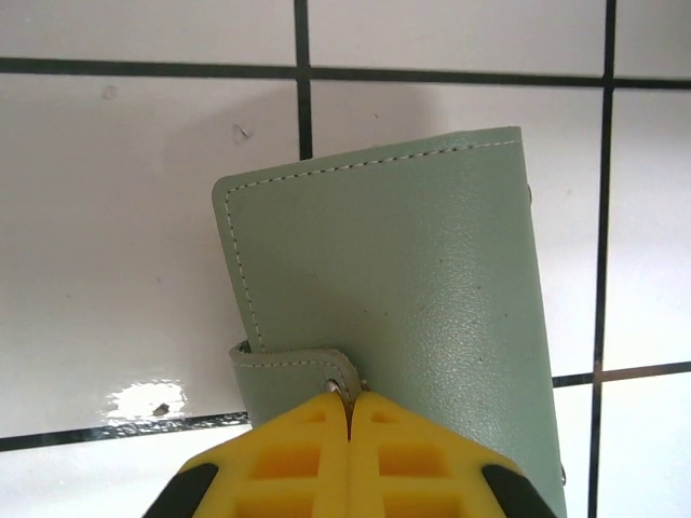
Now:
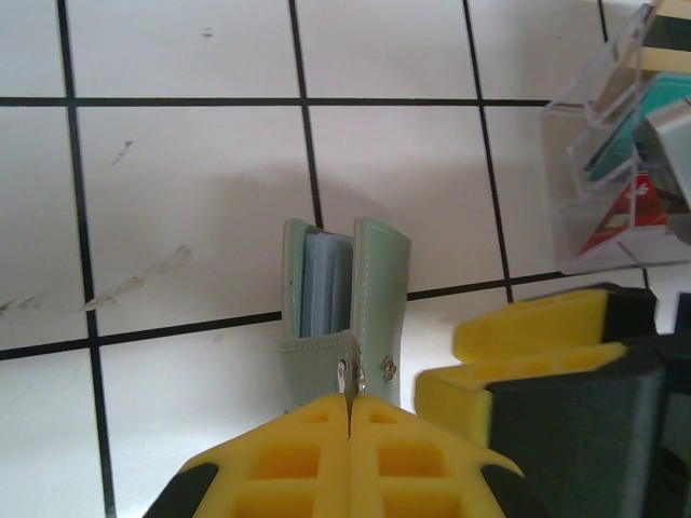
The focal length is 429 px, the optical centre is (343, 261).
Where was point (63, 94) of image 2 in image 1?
out of view
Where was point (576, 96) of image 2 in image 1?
out of view
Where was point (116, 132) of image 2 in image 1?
out of view
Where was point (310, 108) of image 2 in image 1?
out of view
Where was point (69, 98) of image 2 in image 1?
out of view
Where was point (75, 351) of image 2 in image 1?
out of view
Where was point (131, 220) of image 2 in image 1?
out of view
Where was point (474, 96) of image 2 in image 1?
out of view
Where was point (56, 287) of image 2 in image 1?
out of view
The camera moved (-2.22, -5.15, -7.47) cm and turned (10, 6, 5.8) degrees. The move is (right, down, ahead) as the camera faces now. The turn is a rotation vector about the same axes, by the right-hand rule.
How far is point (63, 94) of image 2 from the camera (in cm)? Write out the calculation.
Same point in image 1: out of view, so can't triangulate
Depth ≈ 17.5 cm
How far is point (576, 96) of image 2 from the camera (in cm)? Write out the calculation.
Same point in image 1: out of view, so can't triangulate
Depth ≈ 24.9 cm
